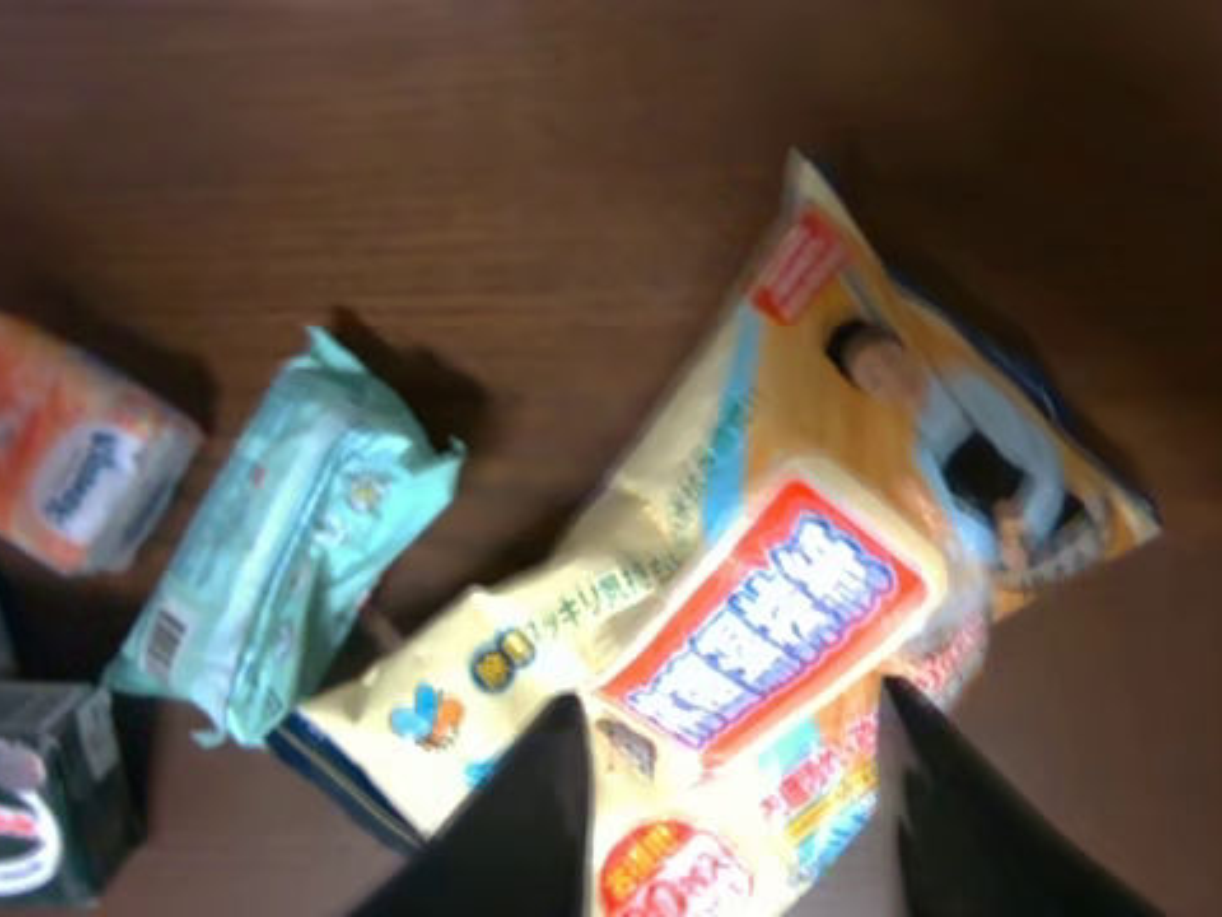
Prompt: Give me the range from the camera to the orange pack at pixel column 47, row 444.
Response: Roughly 23.9 centimeters from the viewpoint.

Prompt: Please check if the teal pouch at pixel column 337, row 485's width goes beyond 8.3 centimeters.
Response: No.

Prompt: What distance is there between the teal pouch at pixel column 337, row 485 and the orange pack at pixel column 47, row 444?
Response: About 9.3 centimeters, straight-line.

